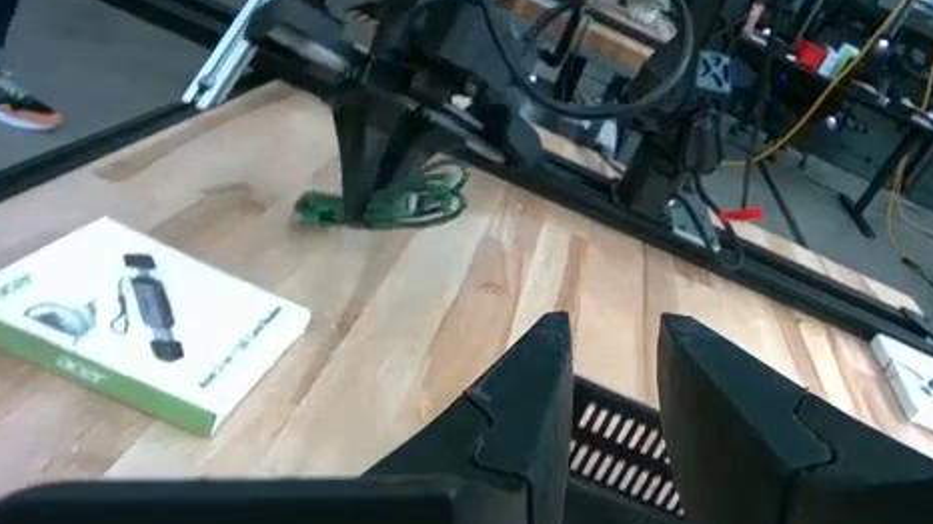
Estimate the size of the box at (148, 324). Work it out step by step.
Physical size ≈ 11.7 cm
Endpoints: (10, 266), (262, 373)
Size in the image = √((262 - 10)² + (373 - 266)²) = 274 px
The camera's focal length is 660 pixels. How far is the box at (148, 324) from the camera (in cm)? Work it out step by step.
Depth = focal length × physical size / size in the image = 660 × 11.7 / 274 = 28.2 cm
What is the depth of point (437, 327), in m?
0.40
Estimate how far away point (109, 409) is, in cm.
26.5
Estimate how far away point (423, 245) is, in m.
0.47
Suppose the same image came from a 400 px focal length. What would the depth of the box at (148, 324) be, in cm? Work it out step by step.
Depth = focal length × physical size / size in the image = 400 × 11.7 / 274 = 17.1 cm
